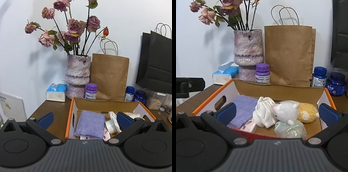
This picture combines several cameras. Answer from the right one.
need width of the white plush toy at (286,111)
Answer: 5.4 cm
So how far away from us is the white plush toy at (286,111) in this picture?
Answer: 25.8 cm
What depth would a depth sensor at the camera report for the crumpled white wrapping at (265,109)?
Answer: 29.6 cm
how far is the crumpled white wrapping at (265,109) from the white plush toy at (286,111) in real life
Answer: 6.1 cm
